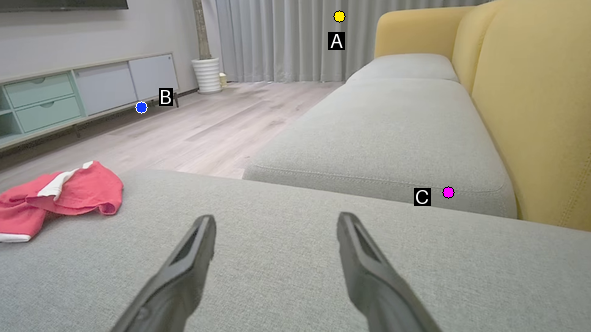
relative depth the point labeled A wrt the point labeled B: 1.8 feet
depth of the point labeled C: 1.8 feet
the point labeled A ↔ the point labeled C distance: 11.5 feet
